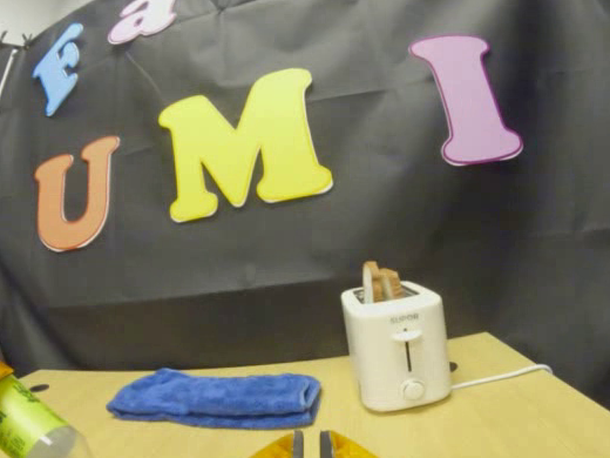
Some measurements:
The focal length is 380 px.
**Question:** Suppose the left side of the image were blacked out. Would the white toaster be hidden?
**Answer:** no

**Question:** Left or right: which direction should I push the blue towel at pixel (200, 401) to close its gap with the photo's centre line?
**Answer:** right

